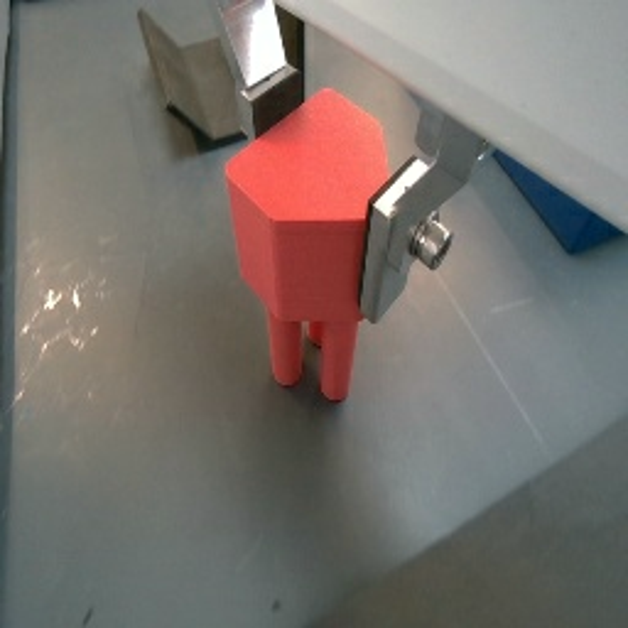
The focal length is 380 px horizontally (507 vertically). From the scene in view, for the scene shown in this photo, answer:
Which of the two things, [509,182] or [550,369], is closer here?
[550,369]

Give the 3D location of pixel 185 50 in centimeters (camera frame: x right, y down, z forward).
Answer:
(-11.3, -18.4, 35.3)

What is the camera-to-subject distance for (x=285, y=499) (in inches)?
7.02

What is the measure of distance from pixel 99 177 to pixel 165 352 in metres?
0.137

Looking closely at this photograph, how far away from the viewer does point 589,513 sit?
0.481 ft

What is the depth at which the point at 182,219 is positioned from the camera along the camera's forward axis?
0.860ft

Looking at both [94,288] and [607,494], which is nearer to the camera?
[607,494]

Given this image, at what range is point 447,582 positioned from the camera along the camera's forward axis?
0.146m

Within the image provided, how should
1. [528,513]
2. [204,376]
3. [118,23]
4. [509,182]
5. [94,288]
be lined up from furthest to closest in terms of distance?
[118,23]
[509,182]
[94,288]
[204,376]
[528,513]

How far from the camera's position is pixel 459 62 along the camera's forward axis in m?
0.069

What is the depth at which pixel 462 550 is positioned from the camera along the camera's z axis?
0.156 meters

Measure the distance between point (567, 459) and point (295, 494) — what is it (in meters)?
0.128

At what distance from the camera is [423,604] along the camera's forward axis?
14.3 cm

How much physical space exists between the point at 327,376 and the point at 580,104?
0.463 feet

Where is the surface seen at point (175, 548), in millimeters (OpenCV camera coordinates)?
(-58, 78, 169)

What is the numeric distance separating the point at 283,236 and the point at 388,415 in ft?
0.351

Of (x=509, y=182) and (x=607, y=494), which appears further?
(x=509, y=182)

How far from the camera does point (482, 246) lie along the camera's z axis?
0.251 meters

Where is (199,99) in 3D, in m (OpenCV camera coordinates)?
(-0.089, -0.134, 0.316)

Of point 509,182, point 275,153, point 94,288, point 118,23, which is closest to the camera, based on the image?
point 275,153

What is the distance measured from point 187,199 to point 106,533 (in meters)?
0.168

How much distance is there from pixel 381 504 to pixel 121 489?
4.82 inches

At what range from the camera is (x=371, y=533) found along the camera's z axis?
171 millimetres
